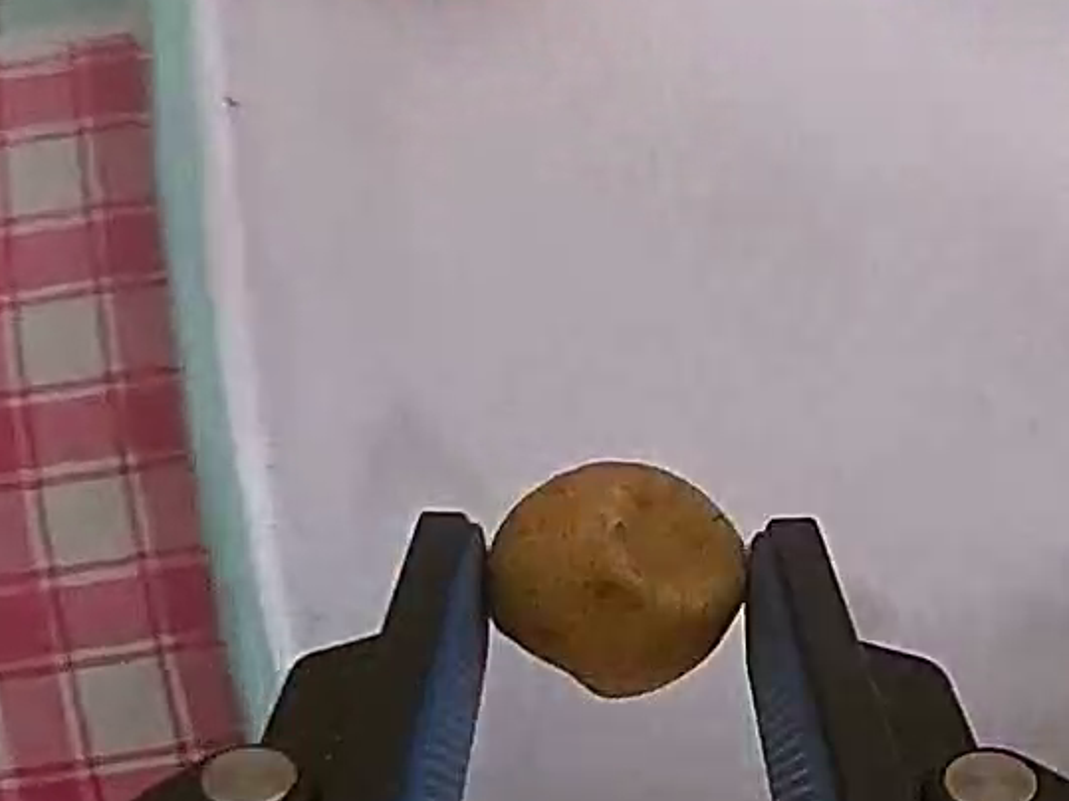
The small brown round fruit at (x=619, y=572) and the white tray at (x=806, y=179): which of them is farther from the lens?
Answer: white tray
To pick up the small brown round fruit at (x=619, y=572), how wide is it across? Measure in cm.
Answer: 2.4
